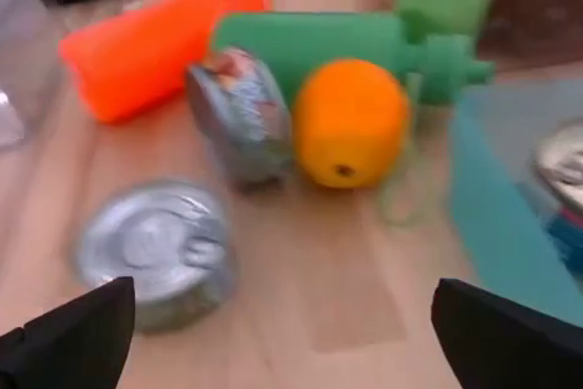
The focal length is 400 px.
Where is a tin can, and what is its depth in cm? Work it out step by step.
Location: (239, 110)
Opposite edges: (216, 54), (269, 181)
Size in pixels = sqrt((269 - 216)^2 + (181 - 54)^2) = 138 px
Physical size: about 8.1 cm
Distance from the camera = focal length * physical size / size in pixels = 400 * 8.1 / 138 = 23.5 cm
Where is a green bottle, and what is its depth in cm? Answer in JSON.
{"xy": [297, 41], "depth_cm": 26.6}
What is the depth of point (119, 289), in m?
0.096
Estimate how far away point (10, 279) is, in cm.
25.3
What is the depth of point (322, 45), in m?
0.262
